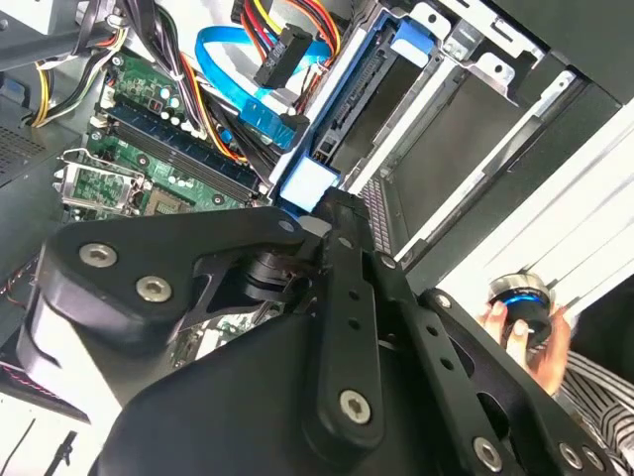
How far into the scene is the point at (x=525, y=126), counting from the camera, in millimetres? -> 169 mm
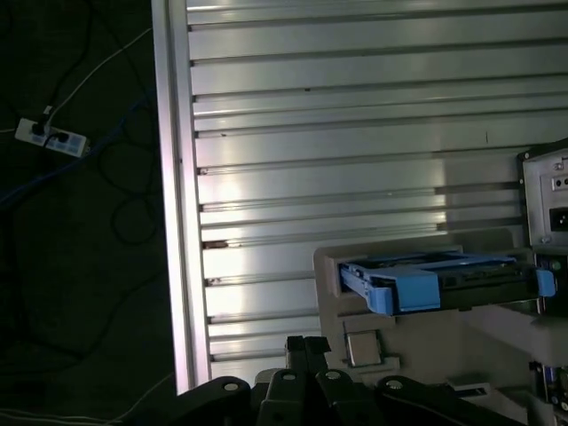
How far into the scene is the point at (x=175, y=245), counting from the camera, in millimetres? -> 375 mm
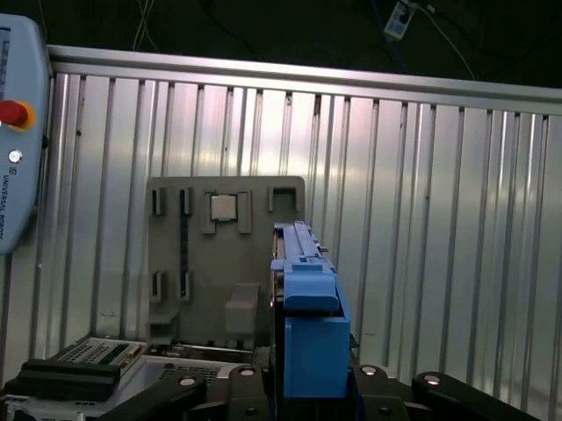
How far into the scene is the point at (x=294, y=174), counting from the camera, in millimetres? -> 475 mm
